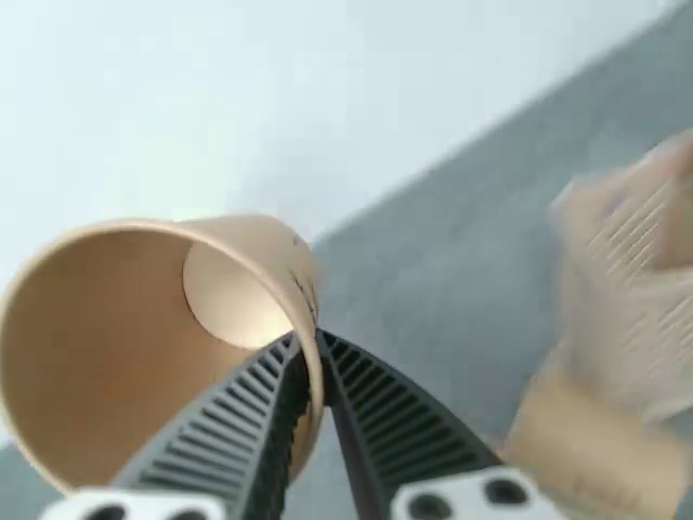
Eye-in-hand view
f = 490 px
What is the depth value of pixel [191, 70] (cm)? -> 41.0
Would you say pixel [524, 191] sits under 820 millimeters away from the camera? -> yes
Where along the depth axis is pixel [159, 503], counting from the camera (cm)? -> 7.2
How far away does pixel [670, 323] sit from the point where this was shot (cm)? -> 25.9
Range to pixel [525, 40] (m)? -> 0.545
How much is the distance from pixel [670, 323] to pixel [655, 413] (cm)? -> 9.9
